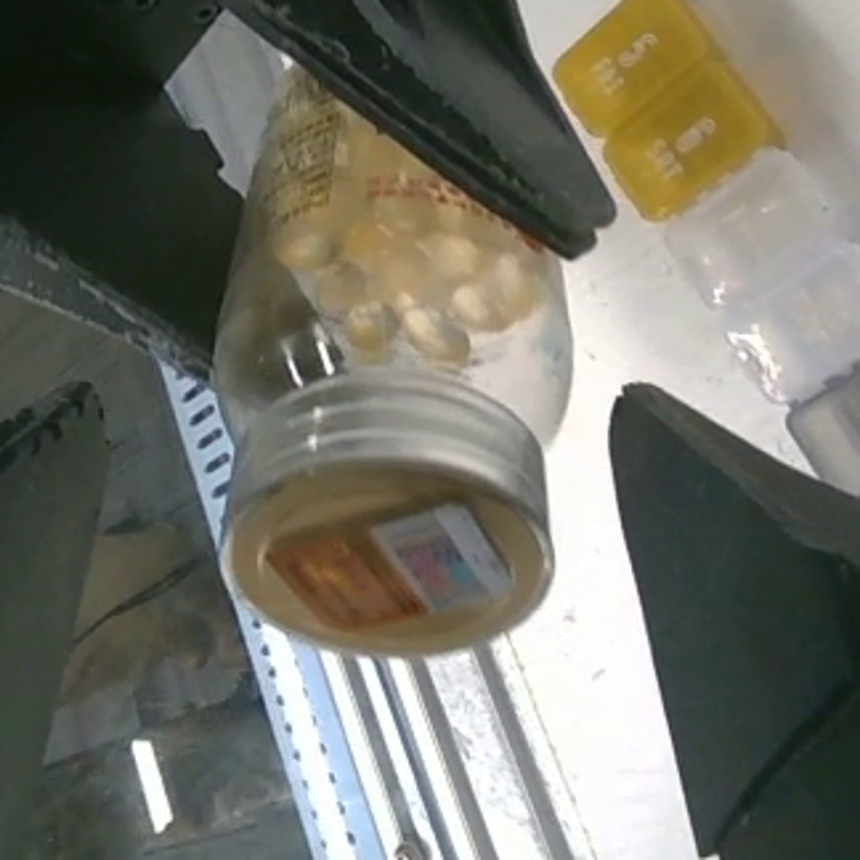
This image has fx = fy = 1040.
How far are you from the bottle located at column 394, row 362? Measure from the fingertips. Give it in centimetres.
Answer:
2.9
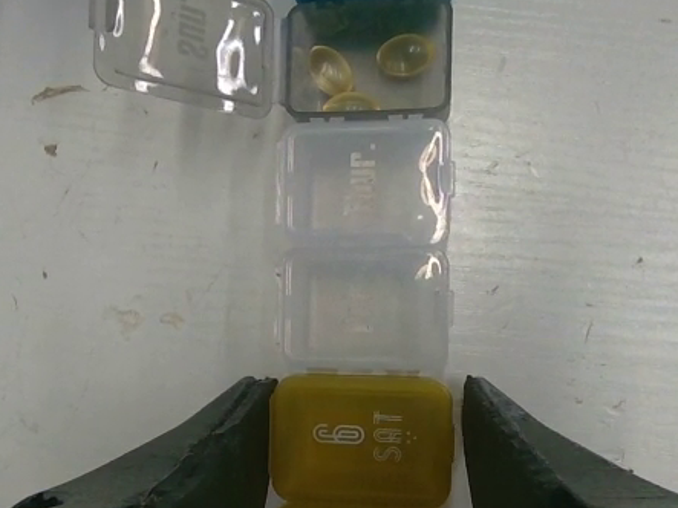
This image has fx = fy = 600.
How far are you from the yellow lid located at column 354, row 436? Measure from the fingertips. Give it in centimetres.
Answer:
2.1
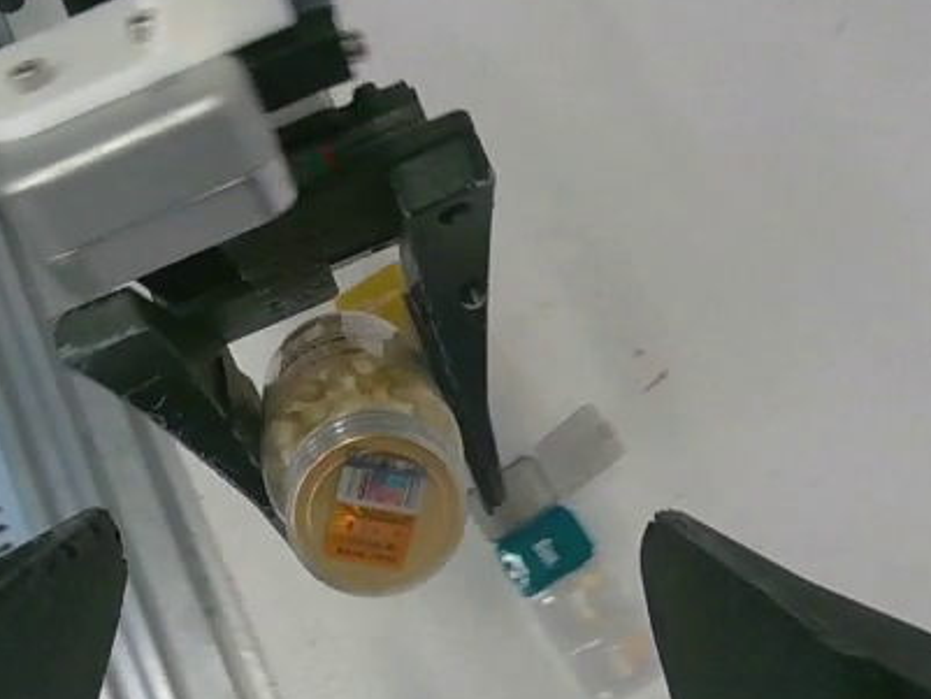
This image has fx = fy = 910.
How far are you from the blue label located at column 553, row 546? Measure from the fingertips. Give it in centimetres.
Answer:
27.0
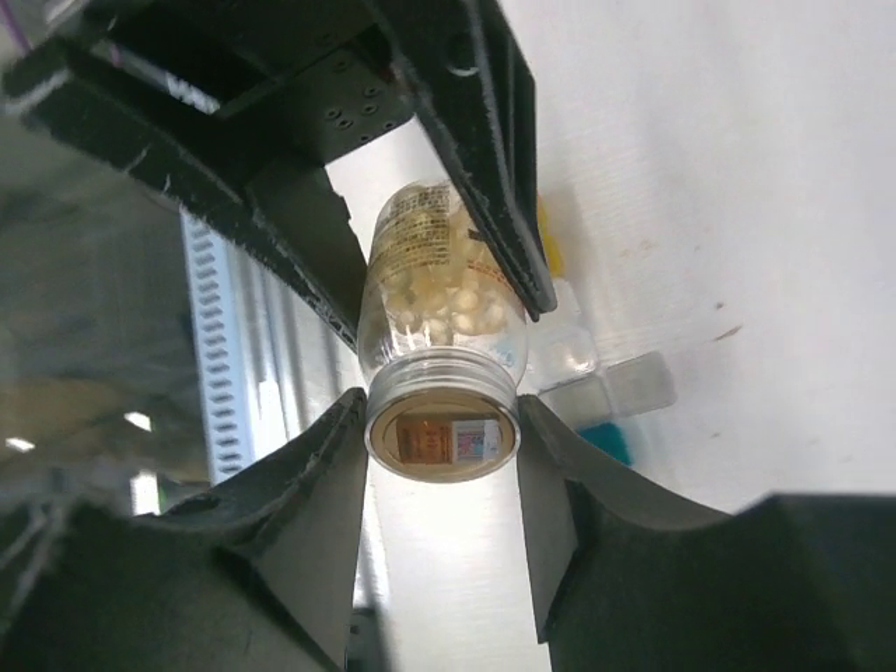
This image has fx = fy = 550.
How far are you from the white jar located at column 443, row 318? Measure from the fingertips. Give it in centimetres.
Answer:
2.4
